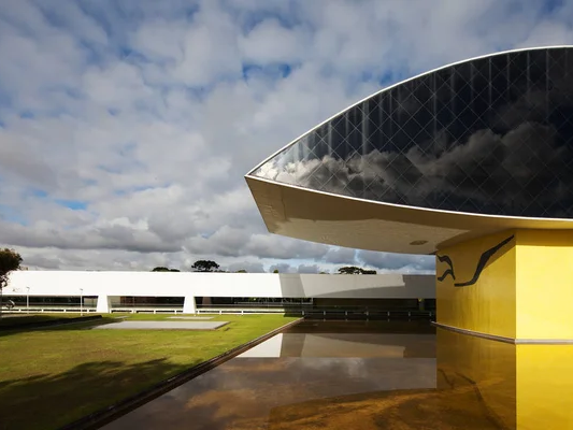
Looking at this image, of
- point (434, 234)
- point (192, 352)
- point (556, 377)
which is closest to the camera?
point (556, 377)

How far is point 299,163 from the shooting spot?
17055mm

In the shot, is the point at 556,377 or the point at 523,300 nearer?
the point at 556,377

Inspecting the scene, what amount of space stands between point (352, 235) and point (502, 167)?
1064cm

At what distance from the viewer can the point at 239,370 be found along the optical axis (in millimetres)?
12033

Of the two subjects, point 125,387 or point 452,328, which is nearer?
point 125,387

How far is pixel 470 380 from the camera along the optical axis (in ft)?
35.6

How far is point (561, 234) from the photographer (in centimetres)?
1848

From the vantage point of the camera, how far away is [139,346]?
16.0 m

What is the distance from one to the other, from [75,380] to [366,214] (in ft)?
42.2

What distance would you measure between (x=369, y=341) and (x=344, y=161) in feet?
27.7

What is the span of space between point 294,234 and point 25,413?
23.0 meters

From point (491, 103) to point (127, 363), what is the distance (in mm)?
17025

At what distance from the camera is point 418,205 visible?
17.0 meters

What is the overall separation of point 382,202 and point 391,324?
49.6 ft

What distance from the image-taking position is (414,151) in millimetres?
17276

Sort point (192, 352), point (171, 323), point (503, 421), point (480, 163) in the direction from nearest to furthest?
1. point (503, 421)
2. point (192, 352)
3. point (480, 163)
4. point (171, 323)

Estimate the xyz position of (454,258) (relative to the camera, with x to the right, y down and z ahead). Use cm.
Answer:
(1051, 273, 2593)

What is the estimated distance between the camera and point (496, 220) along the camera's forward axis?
1745cm

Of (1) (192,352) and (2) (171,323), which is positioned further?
(2) (171,323)

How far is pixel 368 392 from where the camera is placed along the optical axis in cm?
949

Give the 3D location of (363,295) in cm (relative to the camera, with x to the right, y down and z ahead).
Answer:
(719, 743, 3857)

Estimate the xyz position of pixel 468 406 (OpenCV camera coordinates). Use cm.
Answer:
(368, 388, 837)
